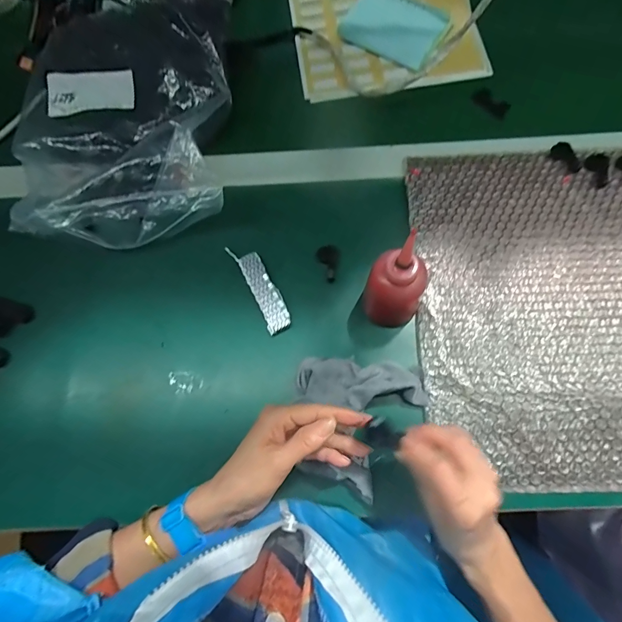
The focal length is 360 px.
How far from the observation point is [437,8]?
1.705 feet

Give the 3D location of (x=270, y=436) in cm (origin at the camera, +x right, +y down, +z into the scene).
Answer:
(-2.9, 9.8, 28.7)

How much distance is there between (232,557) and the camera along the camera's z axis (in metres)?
0.208

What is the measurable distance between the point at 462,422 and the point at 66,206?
1.560 feet

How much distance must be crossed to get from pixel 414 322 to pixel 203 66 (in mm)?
439

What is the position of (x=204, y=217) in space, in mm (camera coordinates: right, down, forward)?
(-127, -114, 447)

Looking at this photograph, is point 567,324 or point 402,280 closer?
point 402,280

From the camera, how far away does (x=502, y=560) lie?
0.276 meters

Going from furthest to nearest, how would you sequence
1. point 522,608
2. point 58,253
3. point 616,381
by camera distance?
point 58,253
point 616,381
point 522,608

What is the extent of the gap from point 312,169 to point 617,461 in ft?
1.596

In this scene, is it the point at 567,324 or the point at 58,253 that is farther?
the point at 58,253

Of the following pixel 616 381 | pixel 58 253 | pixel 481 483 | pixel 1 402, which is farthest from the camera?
pixel 1 402

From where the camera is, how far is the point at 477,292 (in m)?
0.400

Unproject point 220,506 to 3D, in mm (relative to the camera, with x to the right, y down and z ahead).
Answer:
(-66, 146, 278)

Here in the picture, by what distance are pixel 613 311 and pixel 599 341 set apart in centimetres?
4.0

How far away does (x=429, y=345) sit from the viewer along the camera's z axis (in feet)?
1.278

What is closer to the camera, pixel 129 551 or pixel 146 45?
pixel 129 551

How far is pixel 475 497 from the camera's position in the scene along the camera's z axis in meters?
0.242

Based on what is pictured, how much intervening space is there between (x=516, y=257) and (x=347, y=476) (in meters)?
0.313

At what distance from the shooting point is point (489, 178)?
0.431 meters

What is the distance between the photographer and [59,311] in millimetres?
481

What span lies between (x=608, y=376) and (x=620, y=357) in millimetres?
28

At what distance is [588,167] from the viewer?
419 mm
